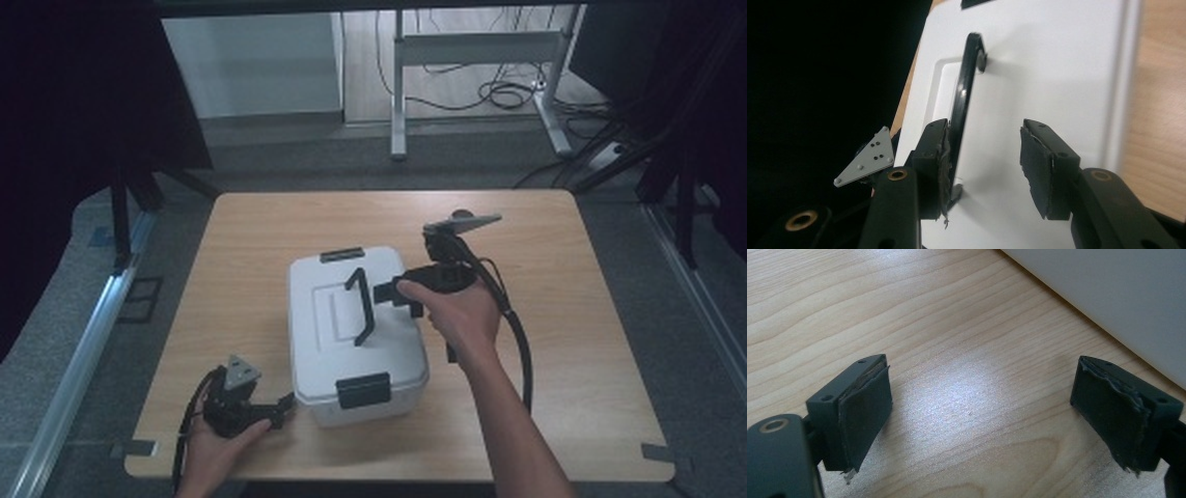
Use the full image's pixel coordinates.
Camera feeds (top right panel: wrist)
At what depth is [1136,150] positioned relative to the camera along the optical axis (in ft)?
0.709

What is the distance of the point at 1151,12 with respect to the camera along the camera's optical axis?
22.8 cm

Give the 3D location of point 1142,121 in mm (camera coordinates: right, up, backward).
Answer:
(172, 4, -216)

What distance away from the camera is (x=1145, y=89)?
0.218 metres

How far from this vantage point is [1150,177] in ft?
0.677

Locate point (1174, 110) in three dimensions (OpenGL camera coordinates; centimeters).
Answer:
(19.0, 1.3, -20.3)

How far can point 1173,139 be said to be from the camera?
0.201 meters

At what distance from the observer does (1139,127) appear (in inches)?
8.54

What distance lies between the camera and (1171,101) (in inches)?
8.07

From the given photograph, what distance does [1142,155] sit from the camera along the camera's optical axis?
0.212 metres
